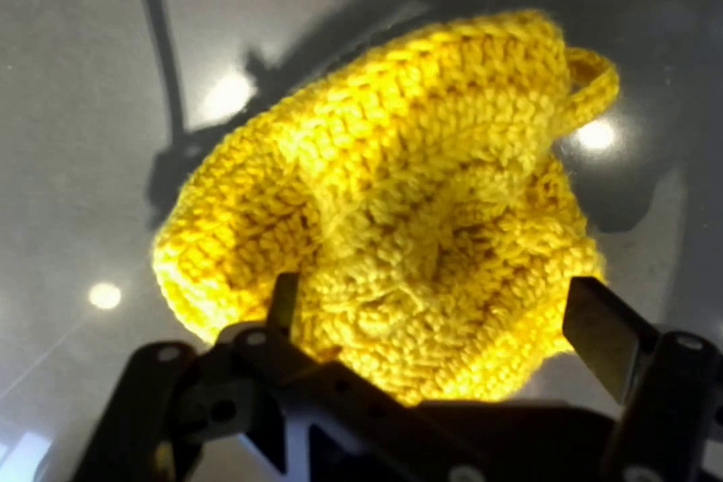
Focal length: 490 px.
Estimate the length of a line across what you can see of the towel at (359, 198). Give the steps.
Real size ≈ 14.9 cm
Endpoints: (185, 184), (584, 216)
Size in the image = √((584 - 185)² + (216 - 184)²) = 400 px
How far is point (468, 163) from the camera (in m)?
0.16
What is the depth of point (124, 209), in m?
0.21
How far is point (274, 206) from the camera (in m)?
0.17
